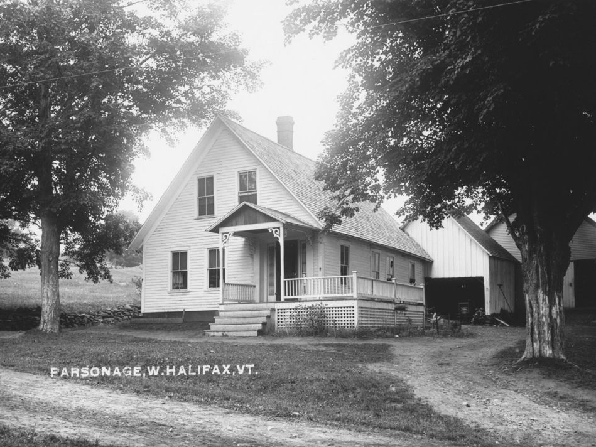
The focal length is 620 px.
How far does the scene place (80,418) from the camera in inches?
356

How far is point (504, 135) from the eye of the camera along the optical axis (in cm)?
1363

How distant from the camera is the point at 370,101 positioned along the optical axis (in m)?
15.2

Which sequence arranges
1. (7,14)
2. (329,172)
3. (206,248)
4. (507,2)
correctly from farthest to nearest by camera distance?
(206,248) > (7,14) > (329,172) > (507,2)

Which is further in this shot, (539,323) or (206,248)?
(206,248)

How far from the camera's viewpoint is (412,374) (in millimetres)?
13512

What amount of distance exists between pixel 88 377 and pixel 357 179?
333 inches

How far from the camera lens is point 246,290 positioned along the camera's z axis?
24309mm

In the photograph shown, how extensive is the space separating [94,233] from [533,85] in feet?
64.7

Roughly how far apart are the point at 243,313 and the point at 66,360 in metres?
8.61

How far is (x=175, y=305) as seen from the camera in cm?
2652

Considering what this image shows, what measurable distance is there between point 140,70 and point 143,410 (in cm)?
1585

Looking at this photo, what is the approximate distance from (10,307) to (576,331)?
2445 centimetres

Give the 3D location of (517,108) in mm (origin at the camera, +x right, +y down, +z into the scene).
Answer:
(4634, -2436, 13187)

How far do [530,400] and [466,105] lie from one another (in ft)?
20.0

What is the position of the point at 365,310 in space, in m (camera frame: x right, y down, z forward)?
(2.39, 3.07, 22.00)

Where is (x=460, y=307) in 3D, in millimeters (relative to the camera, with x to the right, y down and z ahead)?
(7599, 3932, 29246)

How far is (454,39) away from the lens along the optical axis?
1303 cm

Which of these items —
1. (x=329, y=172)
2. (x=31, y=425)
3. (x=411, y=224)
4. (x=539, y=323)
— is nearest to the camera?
(x=31, y=425)

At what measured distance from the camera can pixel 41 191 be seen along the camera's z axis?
75.9ft

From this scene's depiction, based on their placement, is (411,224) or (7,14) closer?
(7,14)

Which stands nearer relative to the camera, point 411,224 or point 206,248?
point 206,248

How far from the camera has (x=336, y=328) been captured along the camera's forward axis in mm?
20971
